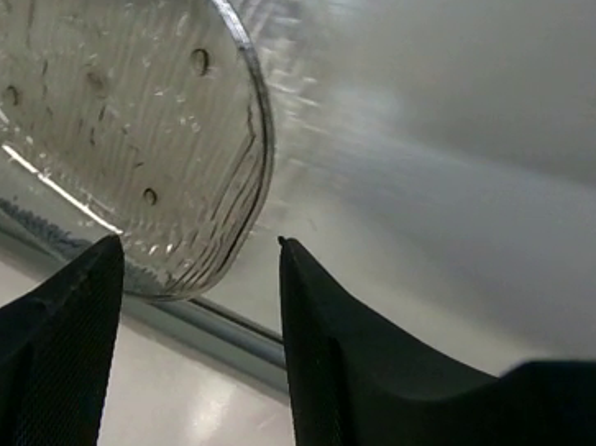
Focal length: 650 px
[request] Determine whether the spot at (x=399, y=291) or the spot at (x=82, y=384) is closer to the camera.
1. the spot at (x=82, y=384)
2. the spot at (x=399, y=291)
[reply] 1.
[request] Give me the depth of the spot at (x=219, y=323).
1. 12 cm
2. 25 cm
3. 6 cm
[reply] 2.
[request] How far is the spot at (x=35, y=373) from where the picture was taken?
1. 14 cm
2. 5 cm
3. 3 cm
4. 8 cm
[reply] 4.
[request] The spot at (x=232, y=268) is how far from the camera?
1. 11 cm
2. 46 cm
3. 23 cm
[reply] 3.
[request] Distance from the spot at (x=219, y=323) to the spot at (x=35, y=373)?
1. 28 cm
2. 17 cm
[reply] 2.
